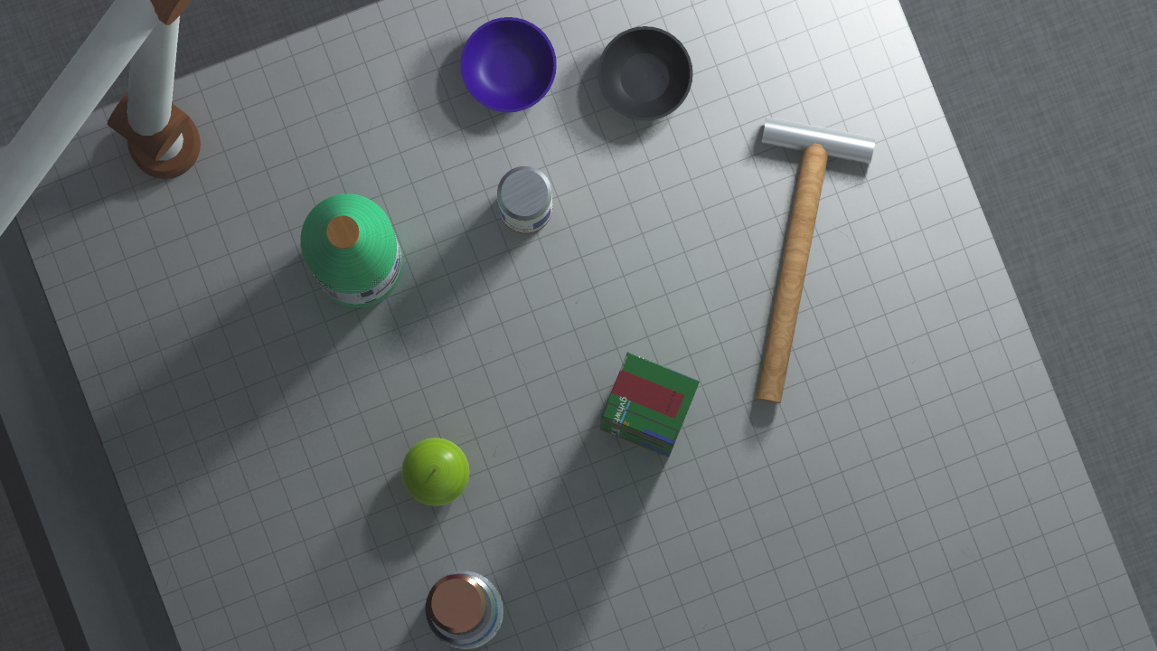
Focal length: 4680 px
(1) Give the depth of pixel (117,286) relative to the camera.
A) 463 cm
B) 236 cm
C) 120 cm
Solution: A
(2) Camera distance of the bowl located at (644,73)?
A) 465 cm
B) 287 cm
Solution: A
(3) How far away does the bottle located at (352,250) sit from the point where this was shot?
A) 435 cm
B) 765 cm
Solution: A
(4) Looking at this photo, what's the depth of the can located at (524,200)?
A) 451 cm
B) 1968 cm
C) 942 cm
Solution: A
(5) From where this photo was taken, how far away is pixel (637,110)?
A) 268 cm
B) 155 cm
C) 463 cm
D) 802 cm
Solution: C
